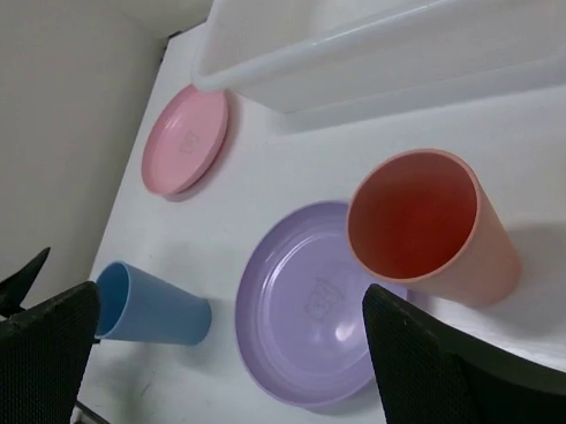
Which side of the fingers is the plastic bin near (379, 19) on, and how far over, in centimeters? right by 10.6
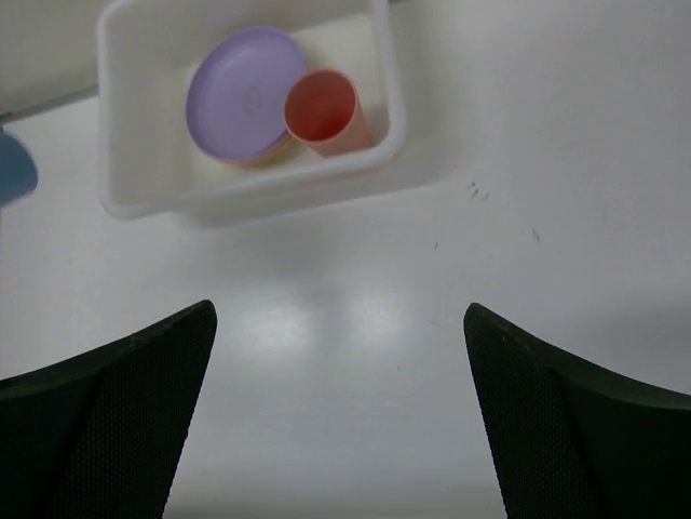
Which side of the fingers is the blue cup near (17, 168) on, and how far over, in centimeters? left by 28.0
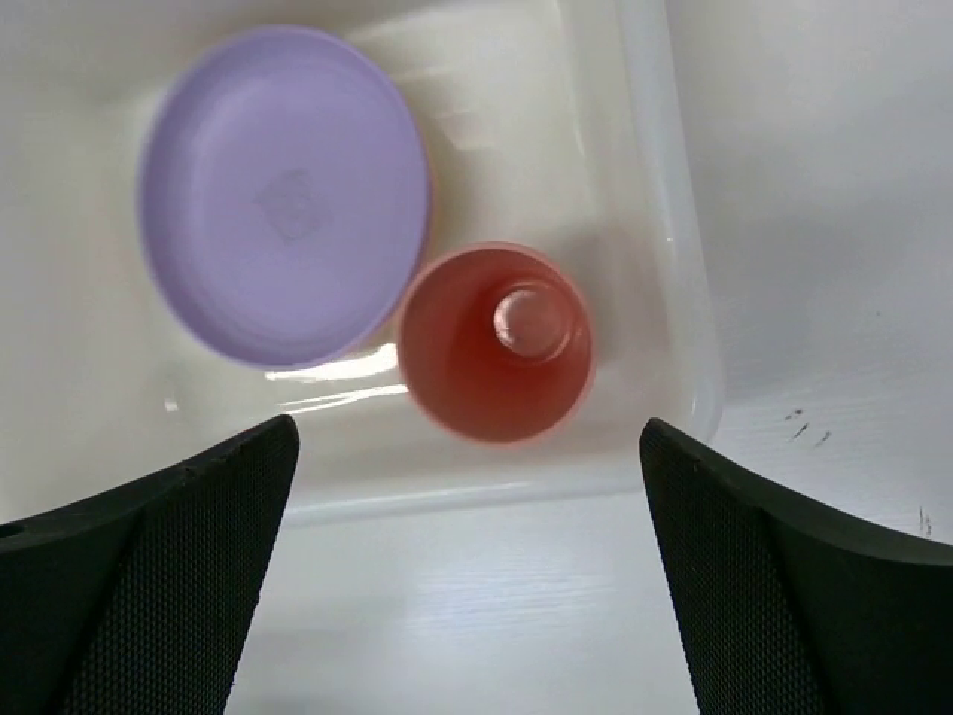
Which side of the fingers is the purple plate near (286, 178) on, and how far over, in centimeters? left by 12.4
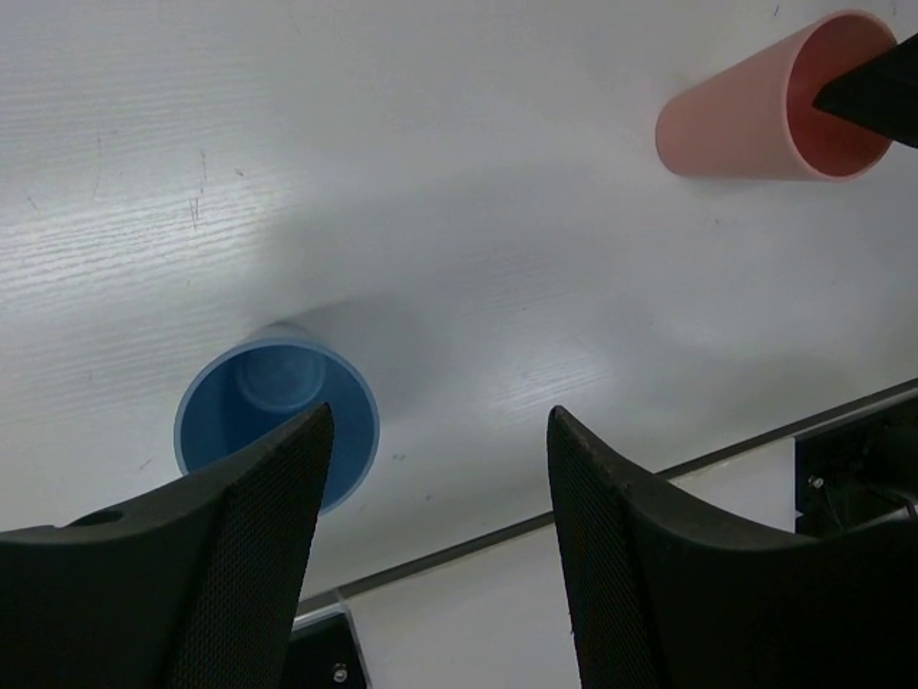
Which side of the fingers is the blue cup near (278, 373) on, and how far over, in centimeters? left by 11.2
